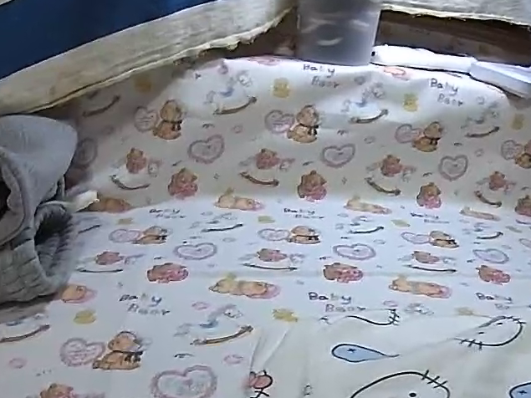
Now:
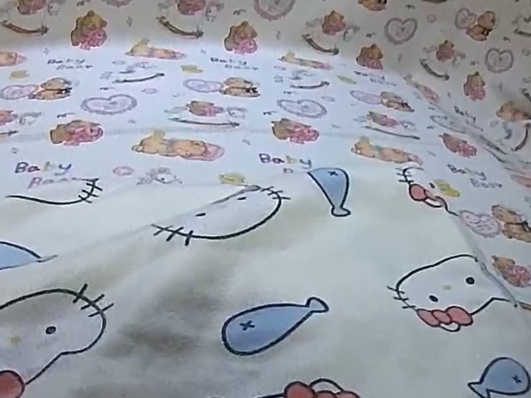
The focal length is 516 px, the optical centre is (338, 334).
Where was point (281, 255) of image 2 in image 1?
[527, 357]
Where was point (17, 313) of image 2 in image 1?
[389, 384]
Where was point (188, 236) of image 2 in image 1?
[479, 344]
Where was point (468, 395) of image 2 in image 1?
out of view
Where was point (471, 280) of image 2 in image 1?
out of view
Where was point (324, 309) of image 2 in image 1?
out of view
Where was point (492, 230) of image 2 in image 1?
out of view
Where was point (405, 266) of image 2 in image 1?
out of view
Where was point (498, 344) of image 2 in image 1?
out of view
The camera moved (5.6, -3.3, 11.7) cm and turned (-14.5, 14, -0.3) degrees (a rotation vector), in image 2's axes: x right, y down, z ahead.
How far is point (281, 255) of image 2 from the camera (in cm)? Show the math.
Same point in image 1: (527, 357)
Lens distortion: too large to triangulate
Estimated depth ≈ 17.1 cm
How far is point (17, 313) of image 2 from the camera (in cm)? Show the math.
Same point in image 1: (389, 384)
Lens distortion: too large to triangulate
Estimated depth ≈ 12.7 cm
